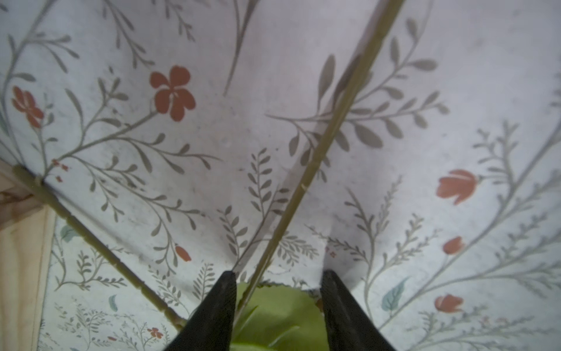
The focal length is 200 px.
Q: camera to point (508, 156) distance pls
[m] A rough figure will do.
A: ~0.06 m
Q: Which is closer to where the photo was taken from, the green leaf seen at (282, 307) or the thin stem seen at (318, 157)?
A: the thin stem
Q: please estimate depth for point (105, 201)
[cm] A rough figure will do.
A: ~11 cm
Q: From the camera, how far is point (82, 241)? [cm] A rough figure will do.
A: ~13 cm
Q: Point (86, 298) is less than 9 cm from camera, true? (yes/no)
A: no
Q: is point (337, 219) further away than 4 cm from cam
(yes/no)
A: yes
